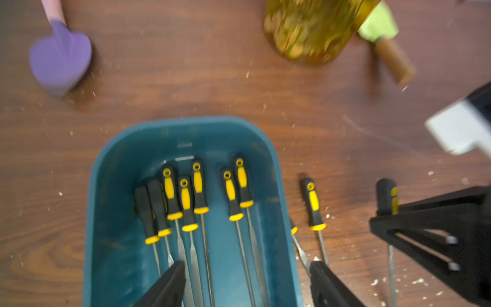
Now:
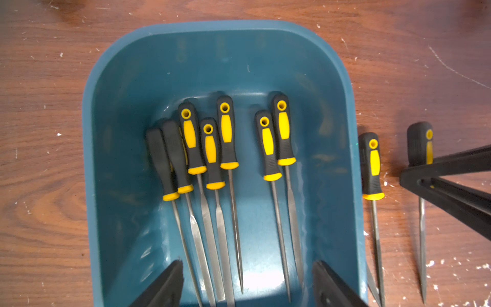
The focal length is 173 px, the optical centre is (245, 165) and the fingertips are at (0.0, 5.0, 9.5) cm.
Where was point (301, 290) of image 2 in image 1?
out of view
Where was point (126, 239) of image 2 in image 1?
[110, 282]
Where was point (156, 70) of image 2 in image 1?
[144, 146]
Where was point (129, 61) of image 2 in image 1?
[125, 144]
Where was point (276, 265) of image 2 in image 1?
[245, 295]
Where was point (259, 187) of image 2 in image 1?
[226, 225]
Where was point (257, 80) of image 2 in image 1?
[220, 146]
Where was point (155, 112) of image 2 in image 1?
[142, 172]
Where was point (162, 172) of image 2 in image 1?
[145, 219]
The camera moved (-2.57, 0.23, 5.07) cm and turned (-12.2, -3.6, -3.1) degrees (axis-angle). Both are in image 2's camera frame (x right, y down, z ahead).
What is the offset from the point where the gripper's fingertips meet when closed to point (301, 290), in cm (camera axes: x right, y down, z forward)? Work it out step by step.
In image 1: out of view, so can't triangulate
Depth ≈ 17.0 cm
Right of the camera ≈ 5.5 cm
Down from the camera ≈ 11.4 cm
From the fingertips = (right, down, depth) - fingertips = (5.5, 11.4, 17.0) - (0.0, 5.0, 9.5) = (5.5, 6.4, 7.5) cm
Would closing now pinch that exact spot? no
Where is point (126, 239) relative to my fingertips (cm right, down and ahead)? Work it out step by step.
In image 1: (110, 282)
Lens distortion: small, but non-square pixels can throw off triangulation
Depth ≈ 12.0 cm
Right of the camera ≈ -8.3 cm
Down from the camera ≈ 4.8 cm
From the fingertips = (right, down, depth) - fingertips = (-8.3, 4.8, 12.0) - (0.0, 5.0, 9.5) = (-8.3, -0.2, 2.5) cm
Would closing now pinch that exact spot? no
